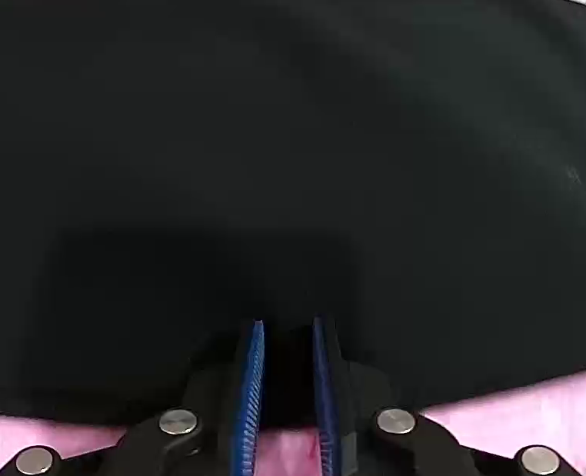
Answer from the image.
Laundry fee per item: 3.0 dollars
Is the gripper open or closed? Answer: The gripper is open, with a gap between its fingers.
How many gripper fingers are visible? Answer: Two
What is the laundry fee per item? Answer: 3.0 dollars
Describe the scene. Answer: A large, plain dark cloth or similar dark item fills most of the view, with a pink surface showing beneath it along the bottom. Two gripper fingers with blue ridged inner faces reach up from the bottom edge. The picture is somewhat blurry.
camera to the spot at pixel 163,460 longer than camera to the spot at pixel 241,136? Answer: No
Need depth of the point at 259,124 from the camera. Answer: 6.2 inches
